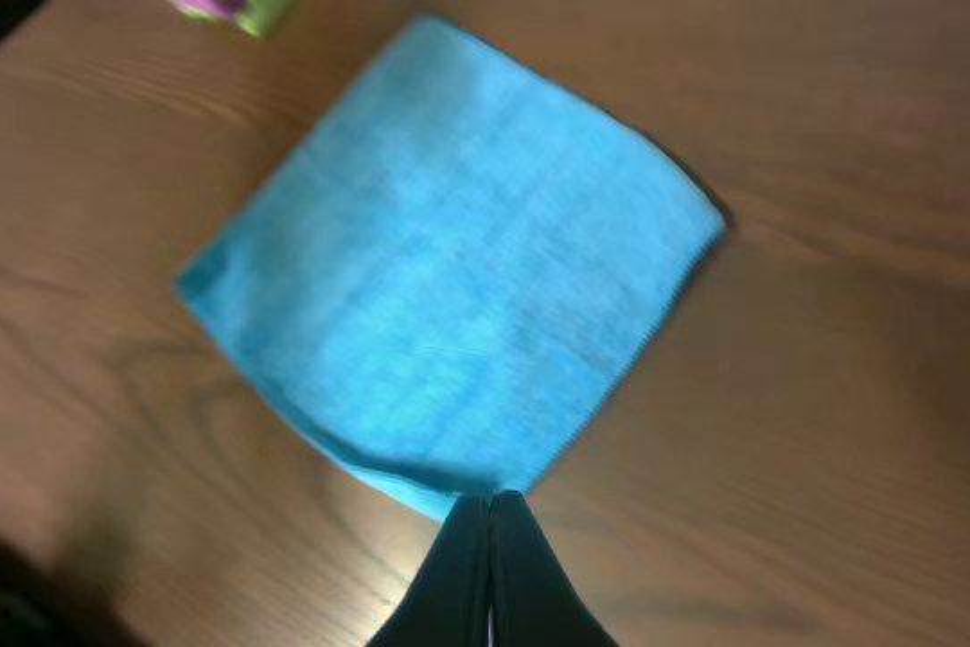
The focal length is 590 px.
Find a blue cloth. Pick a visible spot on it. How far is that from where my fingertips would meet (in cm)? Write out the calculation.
Where the fingertips would meet: at (480, 535), depth ≈ 9.5 cm
Blue cloth: at (433, 288), depth ≈ 38.7 cm
Ahead = object depth − fingertip depth = 38.7 − 9.5 = 29.2 cm
Right of the fingertips ≈ -3.1 cm
Down from the fingertips ≈ -5.6 cm
Straight-line distance = √(ahead² + right² + down²) = √(29.2² + (-3.1)² + (-5.6)²) = 29.9 cm
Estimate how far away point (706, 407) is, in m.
0.316
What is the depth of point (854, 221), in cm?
32.0
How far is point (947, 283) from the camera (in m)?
0.298
